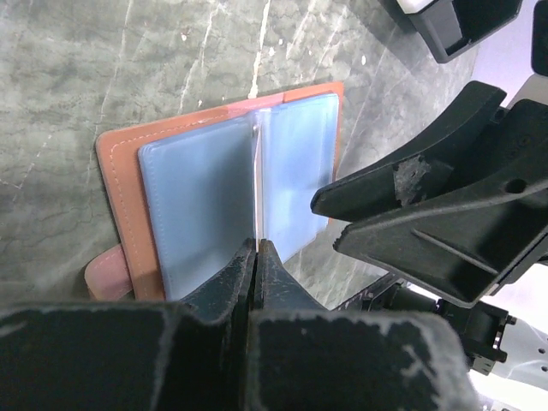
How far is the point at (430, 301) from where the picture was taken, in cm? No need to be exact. Around 46 centimetres.
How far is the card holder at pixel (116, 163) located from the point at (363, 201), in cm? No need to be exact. Around 13 centimetres.
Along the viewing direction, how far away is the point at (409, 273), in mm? Around 168 millimetres.
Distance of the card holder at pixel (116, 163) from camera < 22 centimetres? Yes.
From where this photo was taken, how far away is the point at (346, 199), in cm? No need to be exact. Around 19 centimetres.
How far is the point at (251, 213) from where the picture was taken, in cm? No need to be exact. Around 17 centimetres.
